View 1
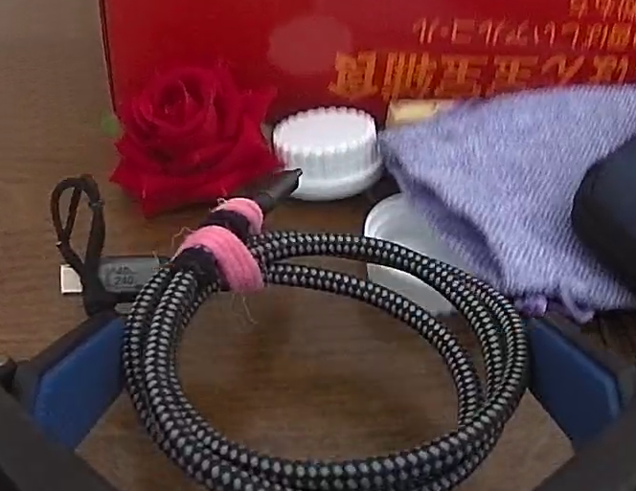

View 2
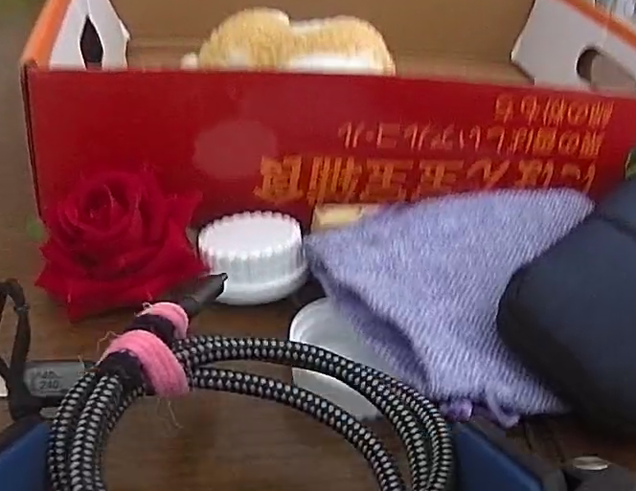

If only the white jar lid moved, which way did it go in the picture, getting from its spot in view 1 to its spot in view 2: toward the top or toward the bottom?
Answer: toward the bottom
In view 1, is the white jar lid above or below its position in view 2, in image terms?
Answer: above
